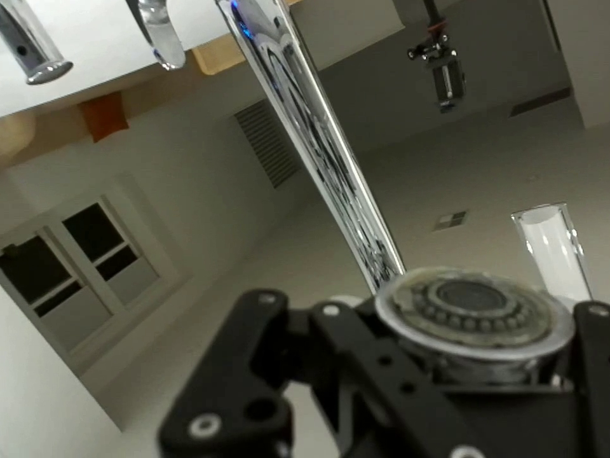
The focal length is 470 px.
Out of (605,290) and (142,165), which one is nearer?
(605,290)

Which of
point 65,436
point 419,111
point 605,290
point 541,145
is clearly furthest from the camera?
point 419,111

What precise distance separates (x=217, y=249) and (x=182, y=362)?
6.460 feet

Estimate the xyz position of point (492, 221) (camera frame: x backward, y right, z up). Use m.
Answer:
(-3.738, 1.547, 0.061)

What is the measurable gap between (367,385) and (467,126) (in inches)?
270.80

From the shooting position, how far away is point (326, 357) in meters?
0.102

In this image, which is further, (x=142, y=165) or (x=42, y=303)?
(x=142, y=165)

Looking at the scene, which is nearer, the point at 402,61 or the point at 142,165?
the point at 142,165

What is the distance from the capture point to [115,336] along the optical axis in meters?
4.888

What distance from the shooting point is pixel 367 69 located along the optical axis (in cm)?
693.7

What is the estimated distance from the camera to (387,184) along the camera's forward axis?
19.216ft

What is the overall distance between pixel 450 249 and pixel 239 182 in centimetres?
360.4

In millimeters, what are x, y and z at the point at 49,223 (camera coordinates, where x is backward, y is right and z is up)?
(-4645, -2392, 51)

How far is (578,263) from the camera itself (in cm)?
101.5

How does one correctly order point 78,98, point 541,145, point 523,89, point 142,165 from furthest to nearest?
point 523,89
point 142,165
point 541,145
point 78,98

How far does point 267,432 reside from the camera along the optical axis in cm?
8.6

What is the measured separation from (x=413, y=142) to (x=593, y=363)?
7.100 m

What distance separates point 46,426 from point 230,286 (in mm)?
2379

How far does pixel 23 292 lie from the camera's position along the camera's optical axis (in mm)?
4391

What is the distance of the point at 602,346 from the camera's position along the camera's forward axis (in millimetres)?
98

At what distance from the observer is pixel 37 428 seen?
328.7 cm

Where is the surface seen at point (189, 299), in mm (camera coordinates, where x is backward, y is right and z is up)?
(-5484, -1306, -803)

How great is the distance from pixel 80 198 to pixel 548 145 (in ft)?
15.451
